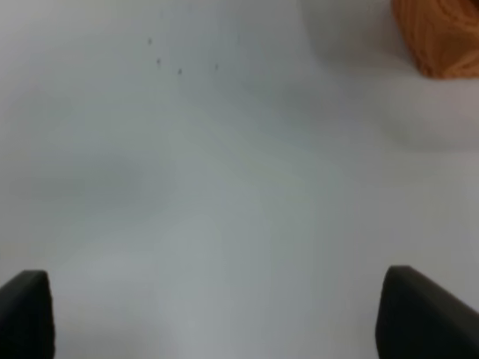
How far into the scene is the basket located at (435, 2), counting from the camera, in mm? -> 403
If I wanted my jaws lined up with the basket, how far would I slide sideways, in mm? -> right 173
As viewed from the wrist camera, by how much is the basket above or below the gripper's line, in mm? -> up 38
